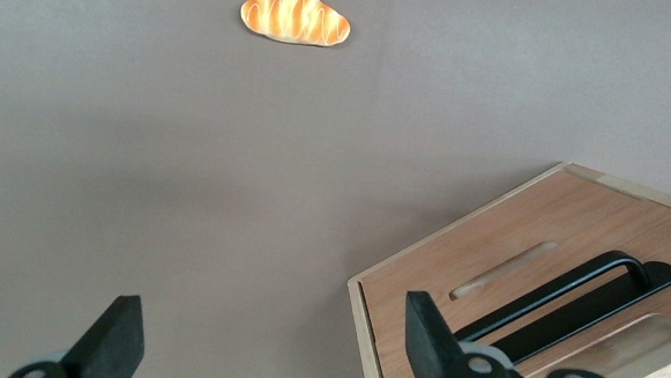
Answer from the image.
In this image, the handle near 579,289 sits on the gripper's right.
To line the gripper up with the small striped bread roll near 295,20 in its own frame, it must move 12.6 centimetres up.
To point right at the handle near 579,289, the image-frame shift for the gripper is down.
